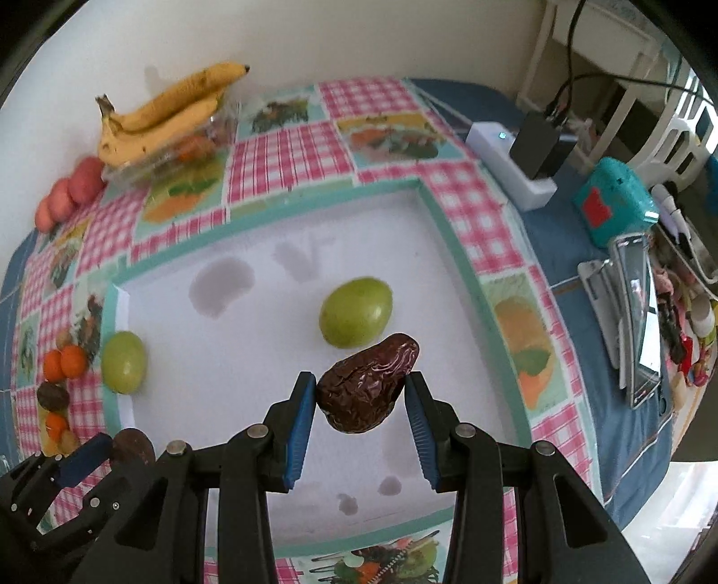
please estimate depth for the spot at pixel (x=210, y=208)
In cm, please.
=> The spot at pixel (x=210, y=208) has a depth from the camera of 22.4 cm.
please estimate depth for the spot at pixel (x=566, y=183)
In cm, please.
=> The spot at pixel (x=566, y=183) has a depth from the camera of 25.3 cm.
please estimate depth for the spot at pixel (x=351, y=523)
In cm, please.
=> The spot at pixel (x=351, y=523) has a depth from the camera of 14.3 cm.
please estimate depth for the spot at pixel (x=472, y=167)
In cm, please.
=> The spot at pixel (x=472, y=167) has a depth from the camera of 23.6 cm.
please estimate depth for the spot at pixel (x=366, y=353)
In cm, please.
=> The spot at pixel (x=366, y=353) has a depth from the camera of 12.2 cm.
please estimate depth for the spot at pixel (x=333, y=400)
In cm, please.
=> The spot at pixel (x=333, y=400) has a depth from the camera of 11.0 cm.
